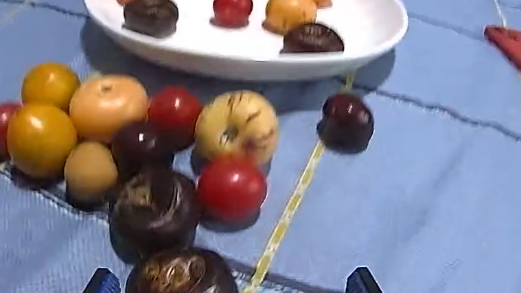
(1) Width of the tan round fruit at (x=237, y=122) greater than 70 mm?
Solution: no
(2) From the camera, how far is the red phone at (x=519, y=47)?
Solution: roughly 347 mm
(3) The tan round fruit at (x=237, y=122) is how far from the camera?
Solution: roughly 197 mm
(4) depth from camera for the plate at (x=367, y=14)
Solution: roughly 330 mm
